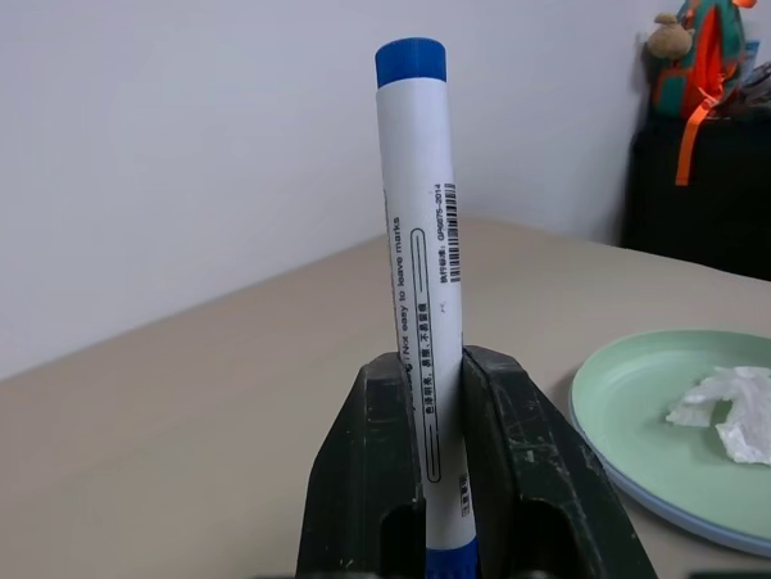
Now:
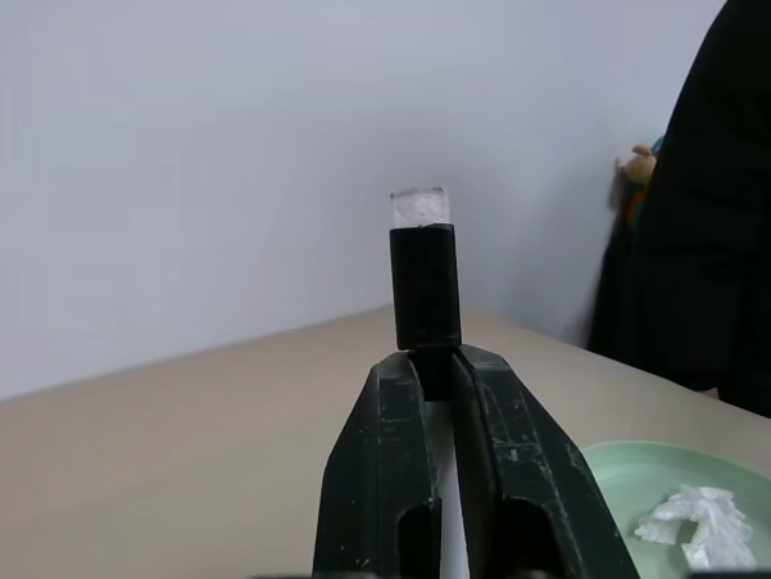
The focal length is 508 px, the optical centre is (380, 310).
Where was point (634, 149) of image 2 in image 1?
[656, 20]
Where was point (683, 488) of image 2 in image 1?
[716, 370]
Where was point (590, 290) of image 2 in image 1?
[618, 185]
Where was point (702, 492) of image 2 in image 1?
[737, 372]
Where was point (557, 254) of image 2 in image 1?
[578, 150]
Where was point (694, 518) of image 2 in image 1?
[728, 397]
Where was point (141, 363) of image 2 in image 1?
[164, 315]
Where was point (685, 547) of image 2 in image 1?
[719, 427]
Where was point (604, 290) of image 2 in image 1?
[634, 183]
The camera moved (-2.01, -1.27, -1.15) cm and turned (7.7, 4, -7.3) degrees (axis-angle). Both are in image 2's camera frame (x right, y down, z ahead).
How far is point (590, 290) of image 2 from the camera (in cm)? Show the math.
Match in image 1: (618, 185)
Lens distortion: small
Corrected for the turn = (618, 185) rotated by (-7.7, -4, 7.3) degrees = (581, 285)
Disparity in x = 581 - 590 = -9 px, too small to triangulate
Depth by eye ≈ 105.8 cm
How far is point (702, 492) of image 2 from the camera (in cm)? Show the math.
Match in image 1: (737, 372)
Lens distortion: small
Corrected for the turn = (737, 372) rotated by (-7.7, -4, 7.3) degrees = (682, 481)
Disparity in x = 682 - 702 = -20 px
Pixels from centre = 682 - 380 = 302 px
Depth = (focal length * move right - pixels from centre * move ahead) / disparity = (508 * (-2.01) - 302 * (-1.15)) / (-20) = (-1021.08 - (-347.3)) / (-20) = -673.78 / (-20) = 33.7 cm
